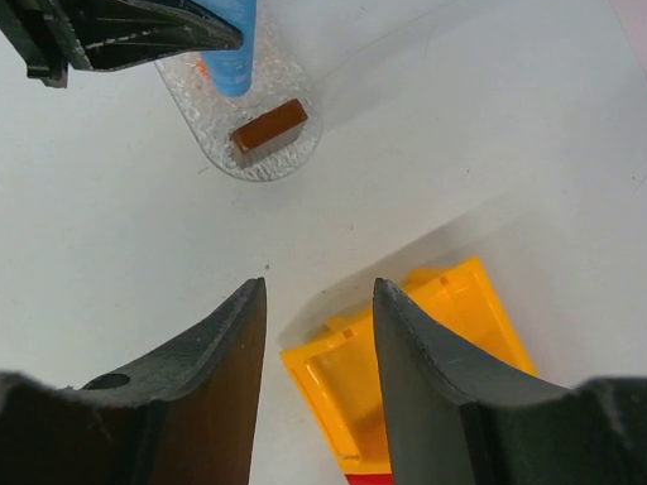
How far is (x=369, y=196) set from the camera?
0.467 meters

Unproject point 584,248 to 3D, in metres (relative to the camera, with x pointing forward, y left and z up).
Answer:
(0.503, -0.267, -0.006)

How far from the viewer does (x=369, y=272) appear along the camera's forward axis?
18.33 inches

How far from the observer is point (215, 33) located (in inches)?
9.91

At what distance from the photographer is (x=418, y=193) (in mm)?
475

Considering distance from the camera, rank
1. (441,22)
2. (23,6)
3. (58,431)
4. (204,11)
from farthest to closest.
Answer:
(441,22) → (204,11) → (23,6) → (58,431)

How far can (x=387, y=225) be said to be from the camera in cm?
46.9

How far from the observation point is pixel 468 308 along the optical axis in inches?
17.26

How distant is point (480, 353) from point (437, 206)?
15.72 inches

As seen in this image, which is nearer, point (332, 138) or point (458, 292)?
point (458, 292)

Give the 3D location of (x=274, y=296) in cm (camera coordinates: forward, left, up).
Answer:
(45.1, 4.4, -4.9)

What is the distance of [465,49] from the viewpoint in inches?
19.16

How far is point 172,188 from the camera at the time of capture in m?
0.438

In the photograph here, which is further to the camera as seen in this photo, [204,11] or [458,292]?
[458,292]

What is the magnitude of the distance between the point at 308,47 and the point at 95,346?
33.1cm

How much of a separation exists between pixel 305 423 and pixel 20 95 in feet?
1.255

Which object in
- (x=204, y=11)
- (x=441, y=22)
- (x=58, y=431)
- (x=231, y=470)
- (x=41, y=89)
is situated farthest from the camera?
(x=441, y=22)

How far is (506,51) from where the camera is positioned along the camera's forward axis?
494 millimetres

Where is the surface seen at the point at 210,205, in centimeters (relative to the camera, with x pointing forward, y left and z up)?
(44.4, 10.2, 3.4)

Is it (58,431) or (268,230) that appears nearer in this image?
(58,431)

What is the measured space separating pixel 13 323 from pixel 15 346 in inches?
0.76

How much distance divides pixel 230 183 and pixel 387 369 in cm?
35.4

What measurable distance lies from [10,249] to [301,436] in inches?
11.87
